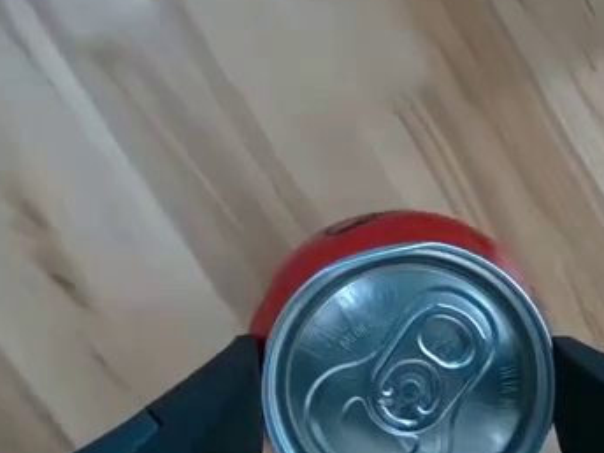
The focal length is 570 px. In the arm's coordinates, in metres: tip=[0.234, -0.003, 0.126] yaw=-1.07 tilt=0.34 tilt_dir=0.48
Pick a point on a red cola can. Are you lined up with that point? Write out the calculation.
Red cola can: pixel (409, 385)
Where the gripper would land: (424, 363)
Error right in the image ≈ -0.003 m
Error up in the image ≈ -0.004 m
Image right, in the arm's axes = (cos(yaw), sin(yaw)) = (cos(-1.07), sin(-1.07)) = (0.480, -0.877)
Image up, in the arm's axes = (-sin(yaw), cos(yaw)) = (0.877, 0.480)
Move = error right × image right + error up × image up = -0.003 × (0.480, -0.877) + (-0.004) × (0.877, 0.480) = (-0.005, 0.001) m
New position = tip + move = (0.234, -0.003) + (-0.005, 0.001) = (0.229, -0.002) m
Length of the move = √((-0.005)² + 0.001²) = 0.005 m
Lined up (within 0.02 m)? 0.005 < 0.02, so yes
